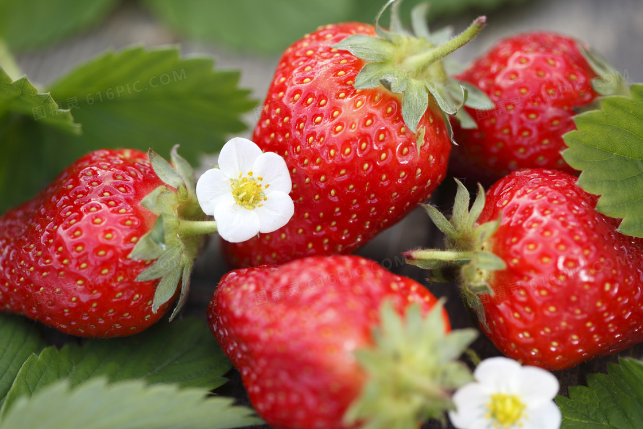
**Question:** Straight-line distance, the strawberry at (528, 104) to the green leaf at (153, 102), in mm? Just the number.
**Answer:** 77

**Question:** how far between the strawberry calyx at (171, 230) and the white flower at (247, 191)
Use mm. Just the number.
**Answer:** 15

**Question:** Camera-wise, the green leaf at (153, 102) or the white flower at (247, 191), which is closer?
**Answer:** white flower

